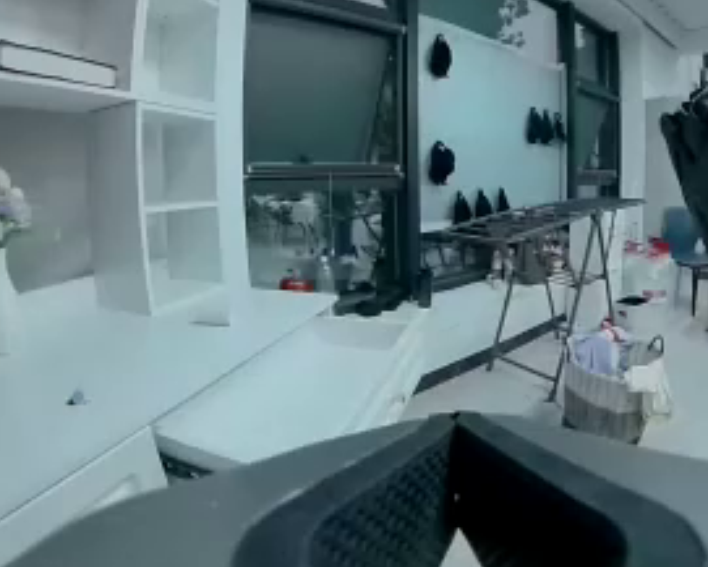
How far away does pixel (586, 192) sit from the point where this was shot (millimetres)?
Approximately 2943 mm.
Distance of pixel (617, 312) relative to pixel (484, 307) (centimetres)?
roughly 101.6 cm
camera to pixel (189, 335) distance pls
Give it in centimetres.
Somewhere near 81.7 cm.
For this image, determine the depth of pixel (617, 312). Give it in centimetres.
Maybe 224.8 cm.
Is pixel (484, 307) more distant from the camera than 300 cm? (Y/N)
N.
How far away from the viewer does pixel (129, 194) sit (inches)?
Around 35.1 in.
